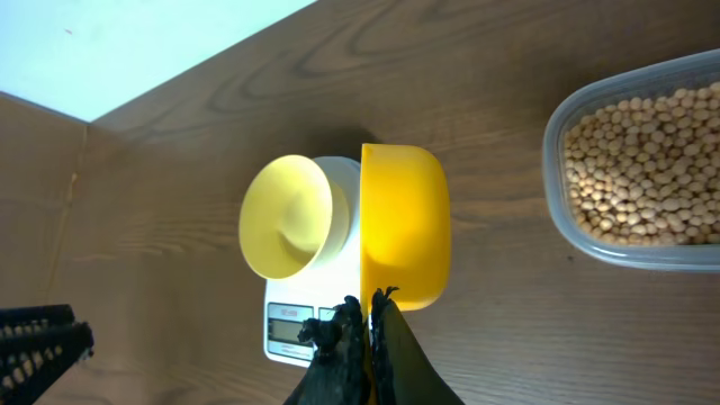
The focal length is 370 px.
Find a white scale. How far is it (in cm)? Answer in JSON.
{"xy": [304, 296], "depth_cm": 38.2}
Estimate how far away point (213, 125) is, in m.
0.59
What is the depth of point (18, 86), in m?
0.76
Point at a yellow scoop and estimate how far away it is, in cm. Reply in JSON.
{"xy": [403, 185], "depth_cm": 11.4}
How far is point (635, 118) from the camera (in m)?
0.23
